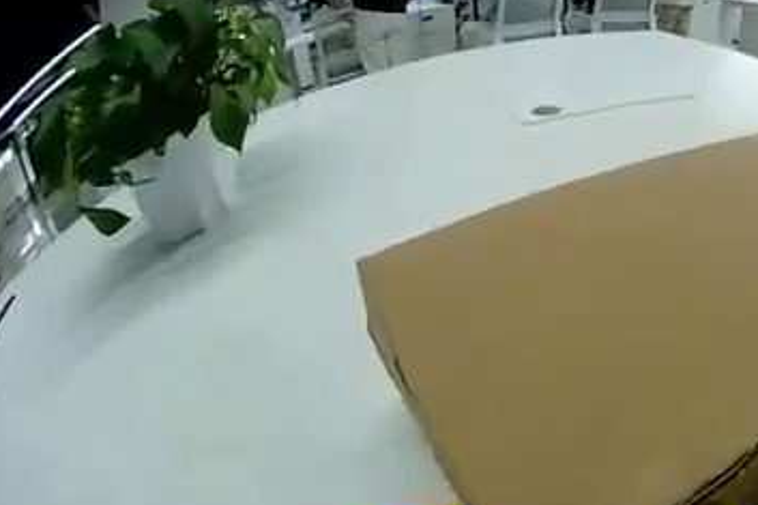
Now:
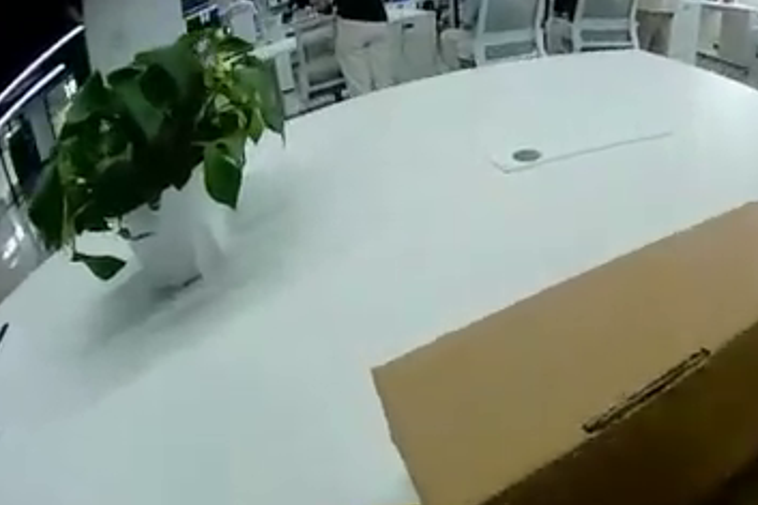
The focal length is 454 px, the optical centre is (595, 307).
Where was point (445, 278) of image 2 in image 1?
[455, 215]
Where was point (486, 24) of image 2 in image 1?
[505, 16]
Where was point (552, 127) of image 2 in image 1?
[571, 88]
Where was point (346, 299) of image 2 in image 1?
[349, 239]
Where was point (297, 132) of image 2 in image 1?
[311, 103]
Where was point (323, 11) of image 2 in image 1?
[340, 7]
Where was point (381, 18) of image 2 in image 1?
[399, 10]
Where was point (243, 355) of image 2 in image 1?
[236, 297]
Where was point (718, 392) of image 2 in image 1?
moved
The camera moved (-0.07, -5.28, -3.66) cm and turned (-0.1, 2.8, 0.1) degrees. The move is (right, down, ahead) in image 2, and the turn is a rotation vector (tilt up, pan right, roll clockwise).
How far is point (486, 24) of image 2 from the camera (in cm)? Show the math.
In image 1: (505, 16)
Lens distortion: too large to triangulate
Estimated depth ≈ 219.7 cm
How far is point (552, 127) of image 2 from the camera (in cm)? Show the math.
In image 1: (571, 88)
Lens distortion: too large to triangulate
Estimated depth ≈ 68.2 cm
